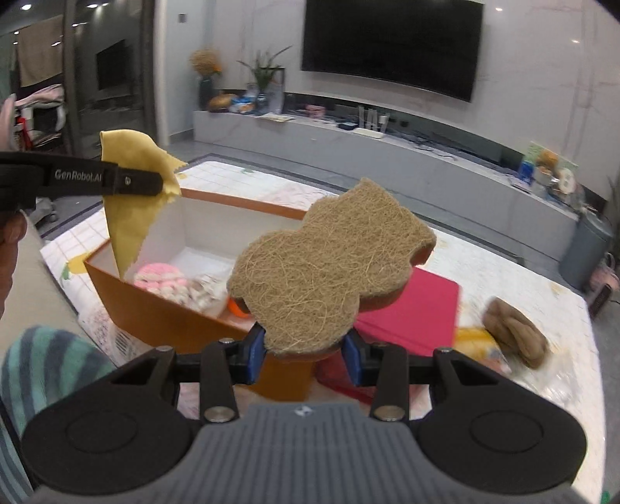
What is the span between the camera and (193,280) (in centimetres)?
39.0

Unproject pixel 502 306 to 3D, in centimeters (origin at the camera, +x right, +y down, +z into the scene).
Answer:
(25.7, 5.9, 31.7)

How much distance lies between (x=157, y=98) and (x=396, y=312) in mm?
2669

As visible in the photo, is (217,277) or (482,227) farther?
(482,227)

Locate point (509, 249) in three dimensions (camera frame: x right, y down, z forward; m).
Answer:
(1.128, -0.067, 1.339)

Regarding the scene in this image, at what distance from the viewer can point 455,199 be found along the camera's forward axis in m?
1.525

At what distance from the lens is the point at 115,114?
6.068 ft

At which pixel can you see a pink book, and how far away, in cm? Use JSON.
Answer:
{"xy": [410, 314], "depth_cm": 24.9}

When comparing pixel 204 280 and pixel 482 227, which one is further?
pixel 482 227

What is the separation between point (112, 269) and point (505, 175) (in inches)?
74.99

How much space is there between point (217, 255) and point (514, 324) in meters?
0.453

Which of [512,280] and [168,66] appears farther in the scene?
[168,66]

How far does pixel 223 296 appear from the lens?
1.224ft

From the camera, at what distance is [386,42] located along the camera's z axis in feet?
4.413

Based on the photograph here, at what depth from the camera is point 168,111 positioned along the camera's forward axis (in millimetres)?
2141

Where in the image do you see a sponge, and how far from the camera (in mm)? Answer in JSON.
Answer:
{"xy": [329, 267], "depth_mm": 133}

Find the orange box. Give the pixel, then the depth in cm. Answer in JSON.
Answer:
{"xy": [170, 317], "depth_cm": 25.5}

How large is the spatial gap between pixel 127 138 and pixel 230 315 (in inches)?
10.15

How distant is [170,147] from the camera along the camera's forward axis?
2.246 metres

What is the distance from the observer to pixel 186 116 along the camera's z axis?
7.610ft
